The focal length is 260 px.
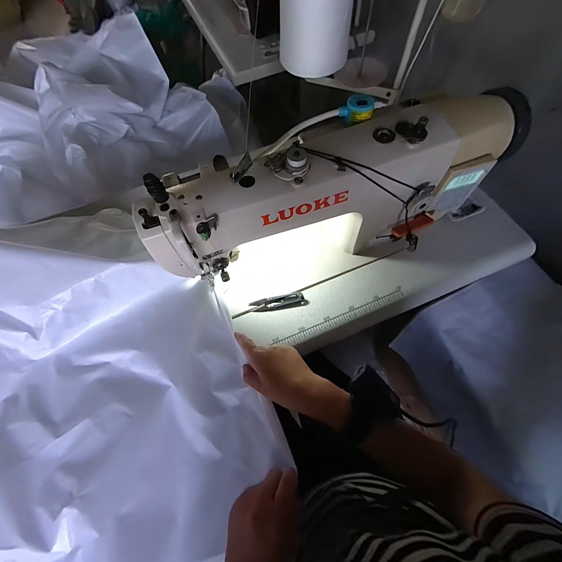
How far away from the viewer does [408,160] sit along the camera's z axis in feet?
1.170

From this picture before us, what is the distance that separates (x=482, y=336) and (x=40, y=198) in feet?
4.241

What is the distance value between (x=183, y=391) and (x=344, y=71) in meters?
0.836

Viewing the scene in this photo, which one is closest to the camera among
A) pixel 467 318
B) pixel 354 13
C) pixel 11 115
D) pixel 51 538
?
pixel 51 538

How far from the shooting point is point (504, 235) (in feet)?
1.749

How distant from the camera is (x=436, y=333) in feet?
2.248

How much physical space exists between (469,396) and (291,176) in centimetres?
67.9

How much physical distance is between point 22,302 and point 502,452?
97.1cm

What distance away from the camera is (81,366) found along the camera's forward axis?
0.445m

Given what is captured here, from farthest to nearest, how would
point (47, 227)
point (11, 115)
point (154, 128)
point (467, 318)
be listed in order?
point (154, 128), point (11, 115), point (467, 318), point (47, 227)

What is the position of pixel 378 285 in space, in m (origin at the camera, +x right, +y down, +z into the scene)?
(0.191, 0.009, 0.510)

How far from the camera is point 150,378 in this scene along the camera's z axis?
43.1 cm

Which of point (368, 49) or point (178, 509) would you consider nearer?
point (178, 509)

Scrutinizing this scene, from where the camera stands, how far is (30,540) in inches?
13.55

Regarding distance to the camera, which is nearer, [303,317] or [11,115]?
[303,317]

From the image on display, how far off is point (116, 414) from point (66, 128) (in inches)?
32.09

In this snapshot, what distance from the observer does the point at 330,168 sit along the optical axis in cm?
34.2

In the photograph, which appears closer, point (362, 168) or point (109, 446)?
point (362, 168)

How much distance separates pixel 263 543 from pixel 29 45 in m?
1.849

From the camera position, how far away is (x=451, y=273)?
527 millimetres

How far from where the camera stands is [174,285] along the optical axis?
1.655ft

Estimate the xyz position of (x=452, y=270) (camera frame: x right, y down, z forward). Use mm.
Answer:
(346, -21, 527)

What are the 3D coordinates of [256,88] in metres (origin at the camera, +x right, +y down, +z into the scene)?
(-0.161, -1.245, 1.691)
